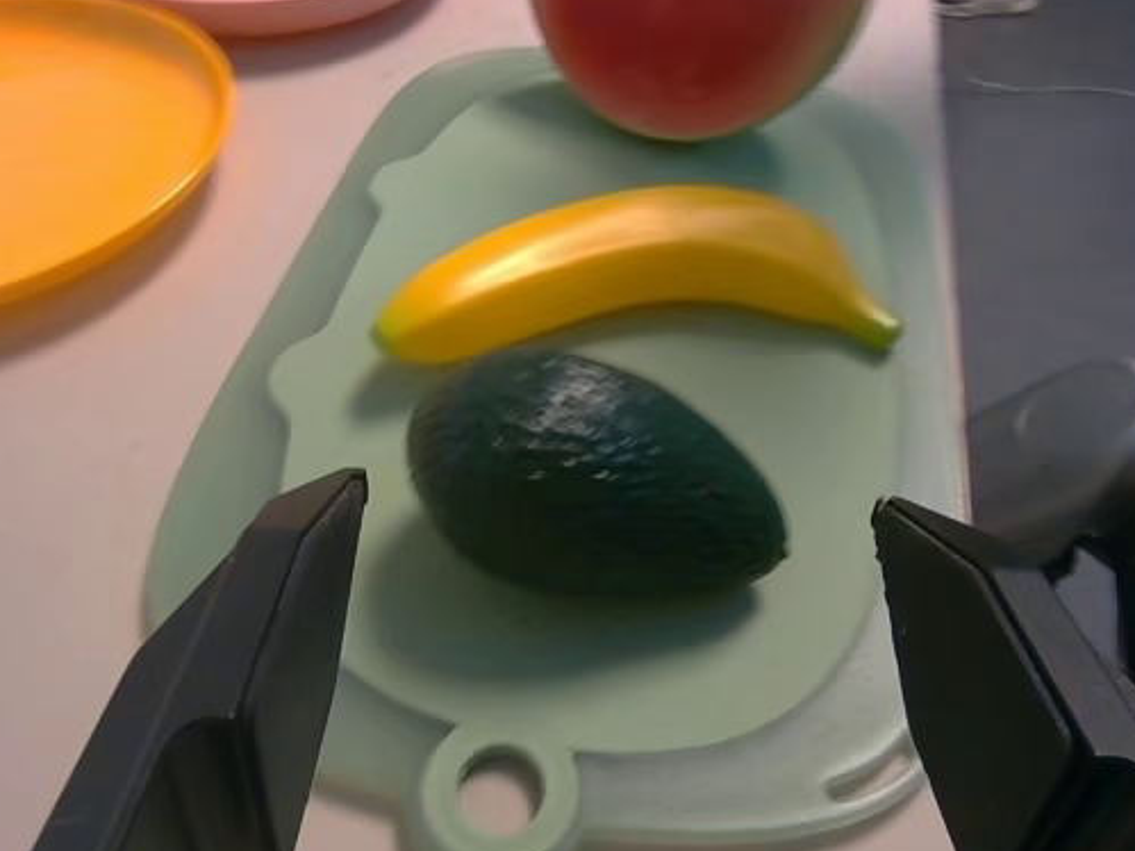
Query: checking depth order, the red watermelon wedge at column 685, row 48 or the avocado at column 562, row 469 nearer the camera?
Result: I'd say the avocado.
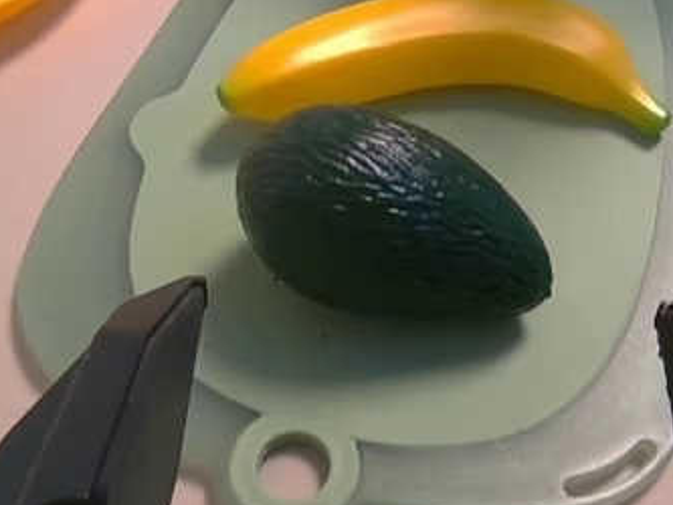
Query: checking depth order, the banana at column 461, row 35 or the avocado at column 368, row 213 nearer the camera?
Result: I'd say the avocado.
